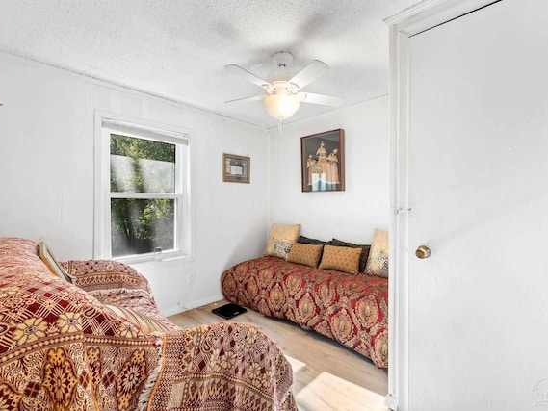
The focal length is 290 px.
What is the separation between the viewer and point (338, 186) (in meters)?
3.35

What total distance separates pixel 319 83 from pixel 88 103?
204 centimetres

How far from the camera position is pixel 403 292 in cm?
161

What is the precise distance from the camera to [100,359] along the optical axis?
0.68 m

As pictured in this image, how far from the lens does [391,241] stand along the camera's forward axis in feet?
5.47

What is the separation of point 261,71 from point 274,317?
7.78 ft

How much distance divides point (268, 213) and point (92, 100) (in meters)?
2.40

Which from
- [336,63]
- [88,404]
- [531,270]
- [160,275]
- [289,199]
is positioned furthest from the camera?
[289,199]

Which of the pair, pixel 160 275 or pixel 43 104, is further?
pixel 160 275

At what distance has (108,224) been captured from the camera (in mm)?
2693

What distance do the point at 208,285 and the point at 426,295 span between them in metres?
2.52

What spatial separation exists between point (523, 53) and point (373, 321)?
72.5 inches

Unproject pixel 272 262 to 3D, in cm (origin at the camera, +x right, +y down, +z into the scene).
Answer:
(-2, 68, 343)

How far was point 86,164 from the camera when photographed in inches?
99.1

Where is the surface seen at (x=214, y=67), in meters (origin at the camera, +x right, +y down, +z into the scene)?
(-0.48, -1.11, 2.32)

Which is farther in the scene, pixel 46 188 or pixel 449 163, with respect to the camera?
pixel 46 188

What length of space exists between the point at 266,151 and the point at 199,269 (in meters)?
1.84

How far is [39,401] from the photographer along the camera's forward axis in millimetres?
578

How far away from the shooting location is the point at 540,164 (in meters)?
1.19

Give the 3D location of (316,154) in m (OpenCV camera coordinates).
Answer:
(0.52, -0.63, 3.54)

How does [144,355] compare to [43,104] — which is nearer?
[144,355]

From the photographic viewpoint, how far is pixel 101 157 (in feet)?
8.61

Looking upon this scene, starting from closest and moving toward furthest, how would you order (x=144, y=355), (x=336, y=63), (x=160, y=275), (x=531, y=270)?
(x=144, y=355) → (x=531, y=270) → (x=336, y=63) → (x=160, y=275)
